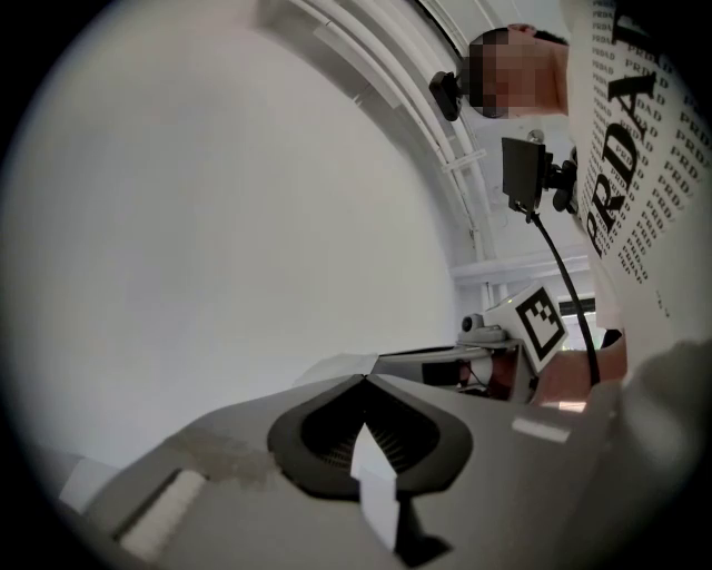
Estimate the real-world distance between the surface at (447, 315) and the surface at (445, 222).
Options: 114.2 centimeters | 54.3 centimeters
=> 114.2 centimeters
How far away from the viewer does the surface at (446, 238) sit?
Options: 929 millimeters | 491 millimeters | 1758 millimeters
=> 1758 millimeters
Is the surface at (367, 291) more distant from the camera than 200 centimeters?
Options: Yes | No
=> No
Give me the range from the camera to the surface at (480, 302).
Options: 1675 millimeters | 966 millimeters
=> 1675 millimeters
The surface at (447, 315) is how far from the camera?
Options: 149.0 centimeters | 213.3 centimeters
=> 149.0 centimeters
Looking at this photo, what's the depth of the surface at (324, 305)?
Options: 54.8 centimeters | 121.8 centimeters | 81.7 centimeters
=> 54.8 centimeters
